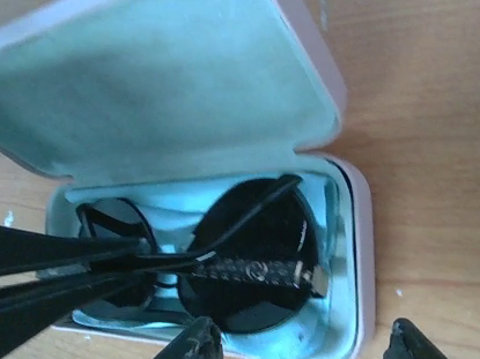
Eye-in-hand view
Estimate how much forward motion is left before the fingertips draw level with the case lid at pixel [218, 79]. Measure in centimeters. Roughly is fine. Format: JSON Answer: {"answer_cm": 7}
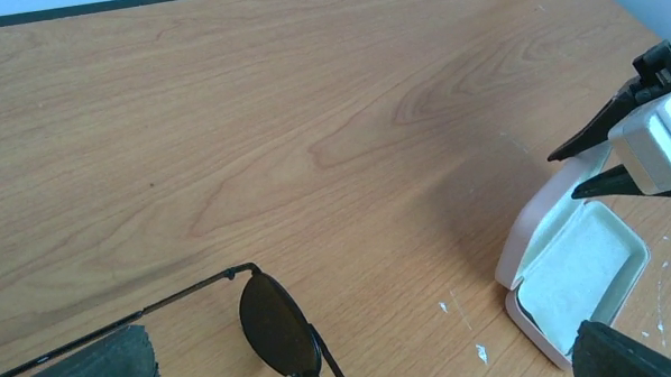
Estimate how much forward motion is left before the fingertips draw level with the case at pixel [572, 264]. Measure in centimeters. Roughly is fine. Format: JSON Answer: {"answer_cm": 22}
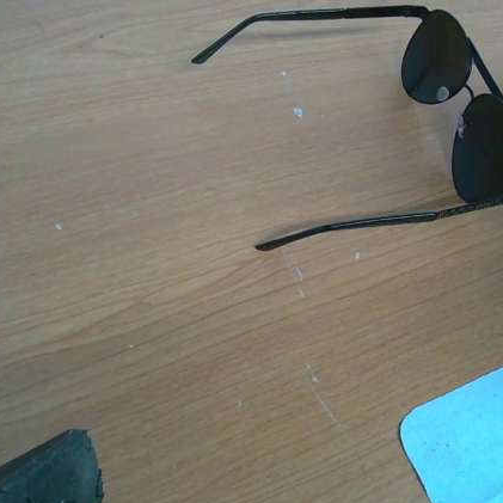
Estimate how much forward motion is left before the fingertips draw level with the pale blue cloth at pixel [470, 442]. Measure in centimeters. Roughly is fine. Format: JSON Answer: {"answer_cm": 11}
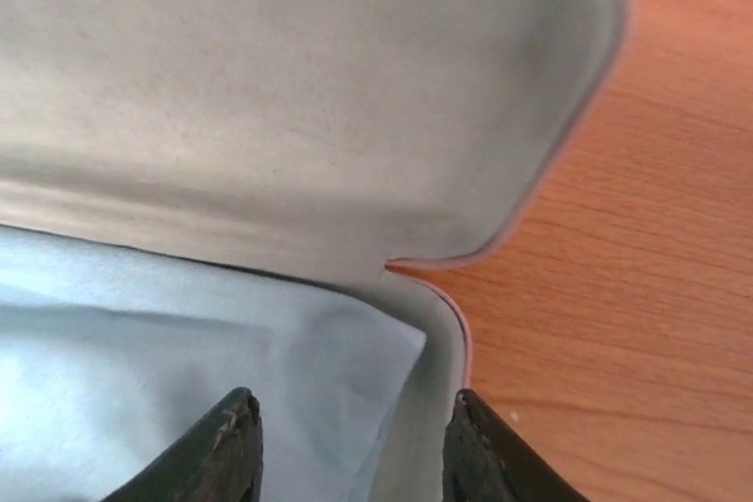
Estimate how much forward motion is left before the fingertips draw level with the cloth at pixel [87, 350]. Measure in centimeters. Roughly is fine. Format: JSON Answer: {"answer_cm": 2}
